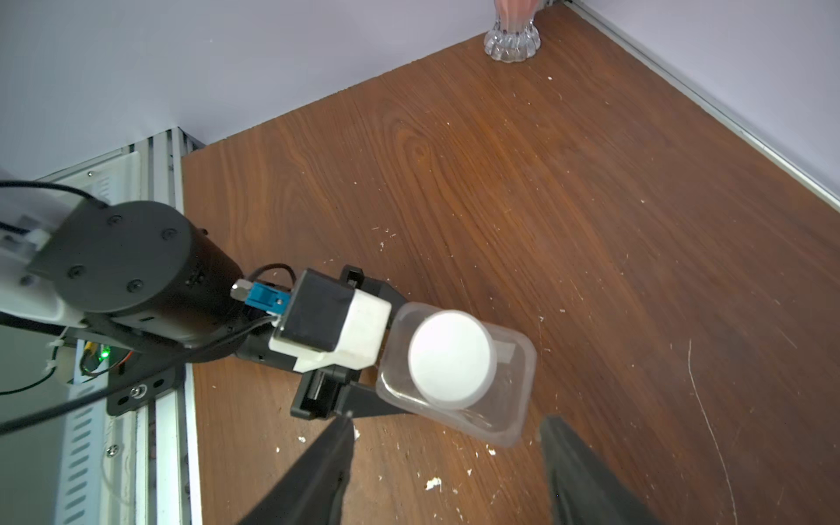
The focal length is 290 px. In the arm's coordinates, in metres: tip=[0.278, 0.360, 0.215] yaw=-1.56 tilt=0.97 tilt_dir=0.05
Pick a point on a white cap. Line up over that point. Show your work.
White cap: pixel (450, 348)
Going straight down, the gripper lands at: (446, 438)
Gap right in the image ≈ 0.005 m
Gap up in the image ≈ 0.032 m
Image right, in the arm's axes = (cos(yaw), sin(yaw)) = (cos(-1.56), sin(-1.56)) = (0.011, -1.000)
Image up, in the arm's axes = (-sin(yaw), cos(yaw)) = (1.000, 0.011)
Move = gap right × image right + gap up × image up = 0.005 × (0.011, -1.000) + 0.032 × (1.000, 0.011) = (0.032, -0.005) m
Target = tip + move = (0.278, 0.360) + (0.032, -0.005) = (0.310, 0.355) m
Distance to move = √(0.032² + (-0.005)²) = 0.032 m
Lined up to begin with (within 0.02 m)? 0.032 ≥ 0.02, so no
